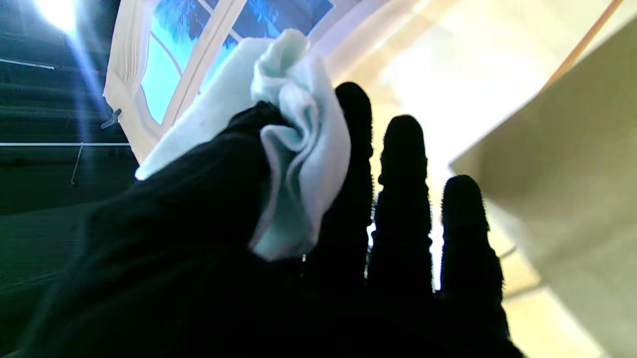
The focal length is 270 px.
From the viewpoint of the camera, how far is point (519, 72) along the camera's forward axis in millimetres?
436

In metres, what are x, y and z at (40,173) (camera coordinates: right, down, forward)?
(-2.239, -0.014, 2.130)

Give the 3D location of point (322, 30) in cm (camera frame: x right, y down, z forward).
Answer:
(0.4, -29.8, 55.8)

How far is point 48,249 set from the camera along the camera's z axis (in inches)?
65.89

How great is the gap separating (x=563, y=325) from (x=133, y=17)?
4.262 feet

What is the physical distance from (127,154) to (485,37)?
3.240 m

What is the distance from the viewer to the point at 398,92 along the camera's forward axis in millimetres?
519

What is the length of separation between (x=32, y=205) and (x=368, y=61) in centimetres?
264.7

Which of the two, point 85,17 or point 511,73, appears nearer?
point 511,73

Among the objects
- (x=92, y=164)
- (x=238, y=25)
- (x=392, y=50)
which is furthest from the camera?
(x=92, y=164)

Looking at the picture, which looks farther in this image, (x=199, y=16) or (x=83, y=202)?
(x=83, y=202)

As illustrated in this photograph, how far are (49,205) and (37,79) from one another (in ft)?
3.794

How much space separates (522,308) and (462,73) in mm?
413

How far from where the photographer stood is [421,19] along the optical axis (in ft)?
1.644

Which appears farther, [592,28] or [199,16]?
[199,16]

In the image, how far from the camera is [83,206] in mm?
2018

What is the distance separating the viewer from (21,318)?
4.686ft

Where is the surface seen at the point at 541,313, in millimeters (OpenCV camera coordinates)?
(361, 227, 439)

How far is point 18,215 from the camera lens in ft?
5.499

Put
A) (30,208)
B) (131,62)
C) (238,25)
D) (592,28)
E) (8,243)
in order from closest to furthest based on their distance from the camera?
(592,28) < (238,25) < (131,62) < (8,243) < (30,208)

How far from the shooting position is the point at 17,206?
1.877 meters

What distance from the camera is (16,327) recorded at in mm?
1399

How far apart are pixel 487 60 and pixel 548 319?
1.439 feet
